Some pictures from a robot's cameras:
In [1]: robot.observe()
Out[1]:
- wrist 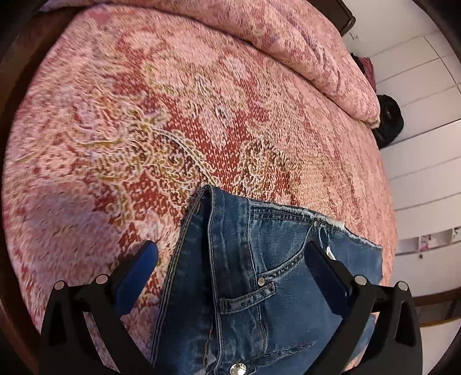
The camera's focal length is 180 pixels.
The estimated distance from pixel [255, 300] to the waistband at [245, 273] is 3 cm.
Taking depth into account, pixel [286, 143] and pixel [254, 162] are 8 cm apart.
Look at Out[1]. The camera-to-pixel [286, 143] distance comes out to 24 cm.
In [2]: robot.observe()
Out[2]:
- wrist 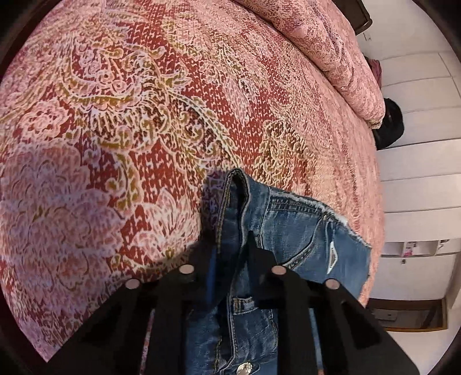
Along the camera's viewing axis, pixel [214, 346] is 9 cm out.
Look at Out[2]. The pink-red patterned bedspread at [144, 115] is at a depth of 8 cm.
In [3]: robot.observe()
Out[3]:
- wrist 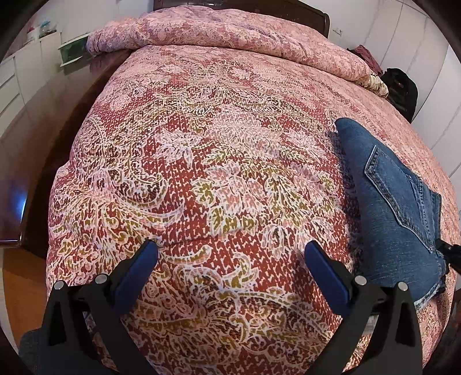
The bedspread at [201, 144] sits 15 cm from the camera.
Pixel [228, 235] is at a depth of 11 cm.
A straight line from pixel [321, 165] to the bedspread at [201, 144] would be 12 cm long.
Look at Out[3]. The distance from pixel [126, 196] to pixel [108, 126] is 10 cm.
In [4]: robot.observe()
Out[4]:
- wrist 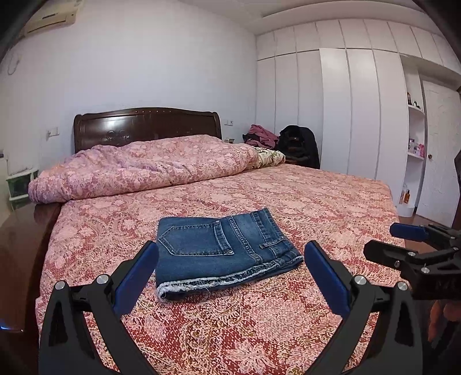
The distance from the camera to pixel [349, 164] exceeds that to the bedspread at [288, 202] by 129 cm.
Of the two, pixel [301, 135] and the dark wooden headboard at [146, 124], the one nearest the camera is the dark wooden headboard at [146, 124].
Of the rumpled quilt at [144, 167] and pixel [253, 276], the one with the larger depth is the rumpled quilt at [144, 167].
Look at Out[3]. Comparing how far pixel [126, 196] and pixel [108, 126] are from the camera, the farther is pixel [108, 126].
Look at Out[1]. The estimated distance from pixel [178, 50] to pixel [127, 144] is 15 cm.
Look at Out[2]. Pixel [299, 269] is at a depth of 17 cm.
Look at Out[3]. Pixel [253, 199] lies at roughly 13 cm from the camera.
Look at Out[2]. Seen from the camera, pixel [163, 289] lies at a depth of 6 cm.
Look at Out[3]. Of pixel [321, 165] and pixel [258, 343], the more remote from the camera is pixel [321, 165].
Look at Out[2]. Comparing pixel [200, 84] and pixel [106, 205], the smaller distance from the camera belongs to pixel [106, 205].
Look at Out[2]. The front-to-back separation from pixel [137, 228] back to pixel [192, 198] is 2 cm.
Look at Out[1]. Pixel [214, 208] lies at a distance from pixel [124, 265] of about 8 cm.
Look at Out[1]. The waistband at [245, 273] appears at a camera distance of 14 cm.
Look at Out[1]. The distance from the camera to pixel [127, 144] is 11 cm.
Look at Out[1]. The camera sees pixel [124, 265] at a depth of 8 cm.
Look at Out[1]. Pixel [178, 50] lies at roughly 16 cm from the camera.
